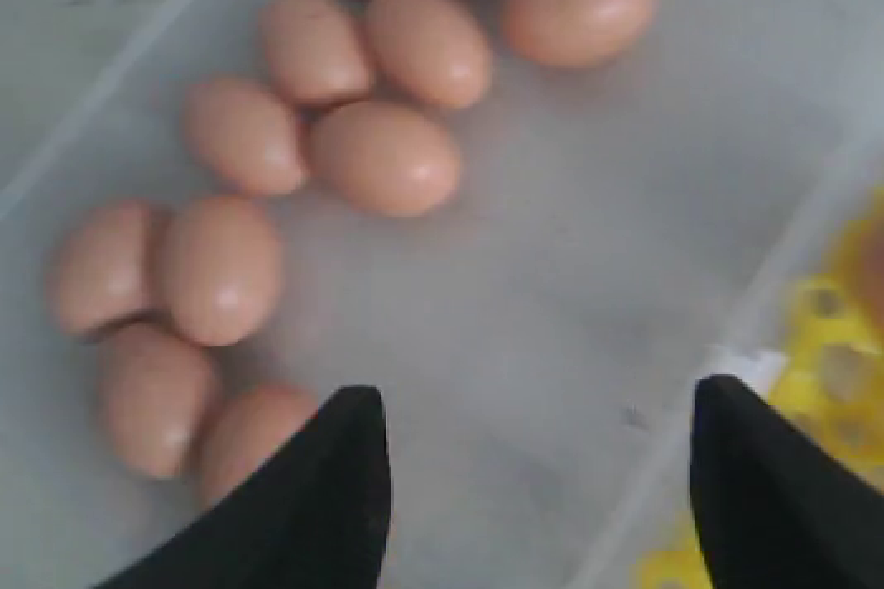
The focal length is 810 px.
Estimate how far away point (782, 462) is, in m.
0.09
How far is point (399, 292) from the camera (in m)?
0.31
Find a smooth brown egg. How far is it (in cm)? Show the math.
Location: (159, 383)
Edges: (101, 376), (203, 428)
Size in pixels = sqrt((203 - 101)**2 + (428 - 376)**2) = 114 px
Actual size ~ 4.0 cm
Depth = focal length * actual size / size in pixels = 810 * 4.0 / 114 = 28.4 cm
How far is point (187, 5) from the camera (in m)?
0.37
